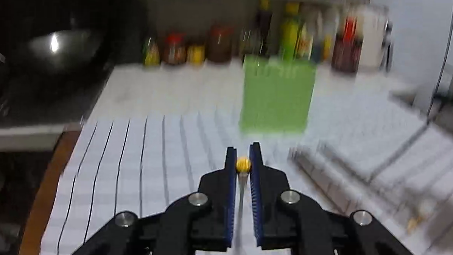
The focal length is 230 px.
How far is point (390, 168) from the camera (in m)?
0.37
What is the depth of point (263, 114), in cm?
45.7
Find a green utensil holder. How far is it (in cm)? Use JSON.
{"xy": [277, 89], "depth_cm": 43.4}
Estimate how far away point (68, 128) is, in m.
0.42
